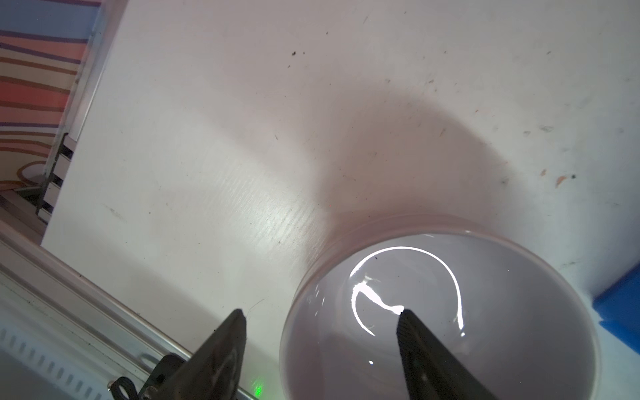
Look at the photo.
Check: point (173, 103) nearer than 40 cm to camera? yes
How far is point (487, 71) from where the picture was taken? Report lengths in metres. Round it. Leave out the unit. 0.14
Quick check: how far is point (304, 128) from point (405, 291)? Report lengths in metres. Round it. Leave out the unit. 0.14
